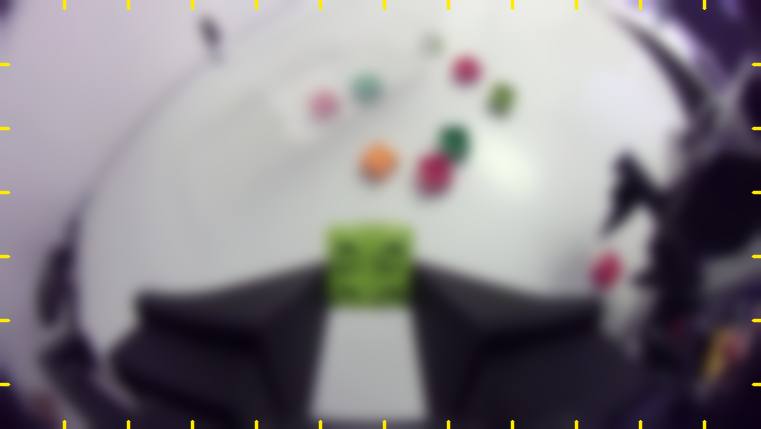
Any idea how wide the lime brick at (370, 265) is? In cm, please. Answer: 3.1 cm
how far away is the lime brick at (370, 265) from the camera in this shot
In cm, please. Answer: 9.6 cm
